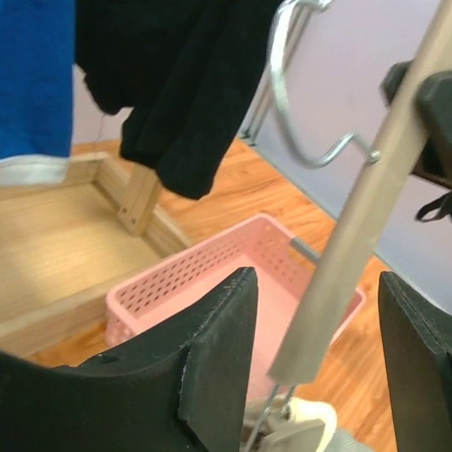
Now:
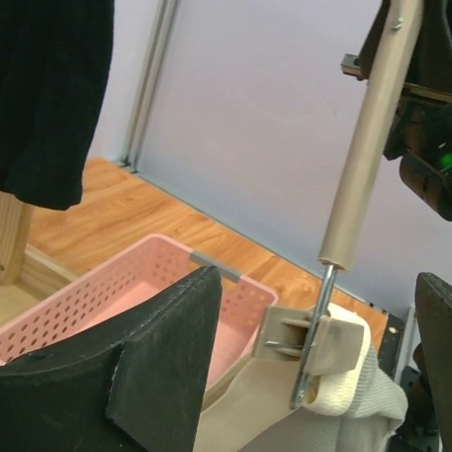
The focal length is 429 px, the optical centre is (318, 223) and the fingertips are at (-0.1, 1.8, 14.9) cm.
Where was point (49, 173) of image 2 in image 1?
[191, 169]
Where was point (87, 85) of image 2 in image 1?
[237, 96]
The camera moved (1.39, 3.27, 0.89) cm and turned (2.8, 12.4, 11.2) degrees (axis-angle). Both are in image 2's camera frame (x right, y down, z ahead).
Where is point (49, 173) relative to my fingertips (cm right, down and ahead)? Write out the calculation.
Match in image 1: (191, 169)
Lens distortion: small
Corrected for the turn = (191, 169) rotated by (-2.8, -12.4, -11.2) degrees = (75, 224)
Parallax in y = 224 - 173 = 51 px
Pixels from centre = 224 - 223 = 1 px
Depth = (focal length * move down - pixels from centre * move ahead) / parallax = (429 * 3.27 - 1 * 0.89) / 51 = (1402.83 - 0.89) / 51 = 1401.94 / 51 = 27.5 cm
Right of the camera ~ -17.4 cm
Down from the camera ~ -3.3 cm
Offset = (right, down, depth) - fingertips = (-17.4, -3.3, 27.5) - (-0.1, 1.8, 14.9) = (-17.3, -5.1, 12.6) cm
Would the fingertips close on that exact spot? no
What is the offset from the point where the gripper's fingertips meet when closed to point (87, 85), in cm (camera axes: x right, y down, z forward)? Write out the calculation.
Match in image 1: (237, 96)
Lens distortion: small
Corrected for the turn = (237, 96) rotated by (-2.8, -12.4, -11.2) degrees = (114, 139)
Parallax in y = 139 - 85 = 54 px
Pixels from centre = 139 - 223 = -84 px
Depth = (focal length * move down - pixels from centre * move ahead) / parallax = (429 * 3.27 - (-84) * 0.89) / 54 = (1402.83 - (-74.76)) / 54 = 1477.59 / 54 = 27.4 cm
Right of the camera ~ -14.9 cm
Down from the camera ~ -9.0 cm
Offset = (right, down, depth) - fingertips = (-14.9, -9.0, 27.4) - (-0.1, 1.8, 14.9) = (-14.8, -10.8, 12.5) cm
Would the fingertips close on that exact spot? no
